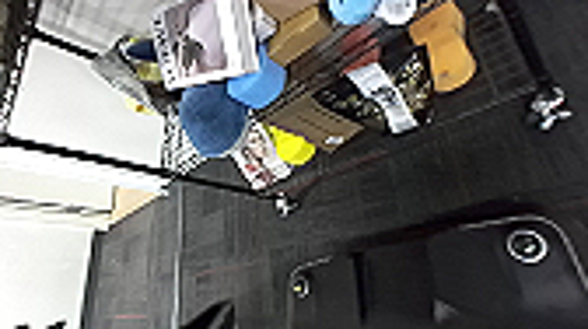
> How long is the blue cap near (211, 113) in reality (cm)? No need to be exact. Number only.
15
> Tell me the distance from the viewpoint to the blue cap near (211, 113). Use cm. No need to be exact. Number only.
60
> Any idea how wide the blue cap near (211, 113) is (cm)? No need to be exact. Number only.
10
